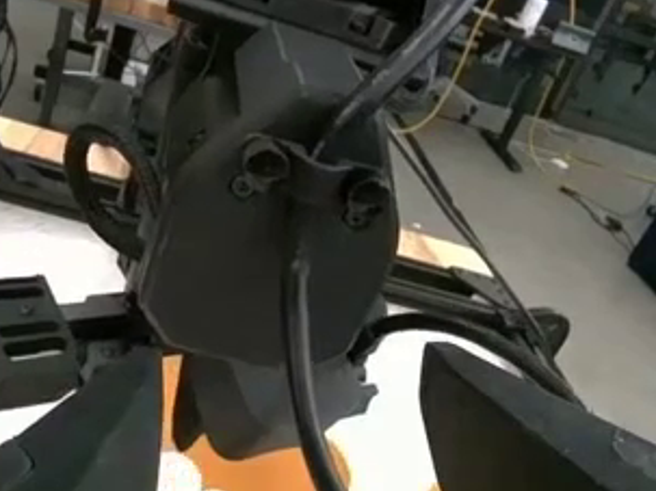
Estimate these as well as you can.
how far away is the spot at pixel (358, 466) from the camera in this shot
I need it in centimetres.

47.5 centimetres

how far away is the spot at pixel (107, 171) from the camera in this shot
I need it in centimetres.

68.0 centimetres

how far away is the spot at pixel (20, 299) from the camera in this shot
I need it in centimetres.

23.8 centimetres

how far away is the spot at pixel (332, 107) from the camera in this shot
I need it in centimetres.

15.2 centimetres

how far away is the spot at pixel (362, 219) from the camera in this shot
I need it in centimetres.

16.3 centimetres

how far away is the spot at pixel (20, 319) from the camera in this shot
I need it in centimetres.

22.9 centimetres

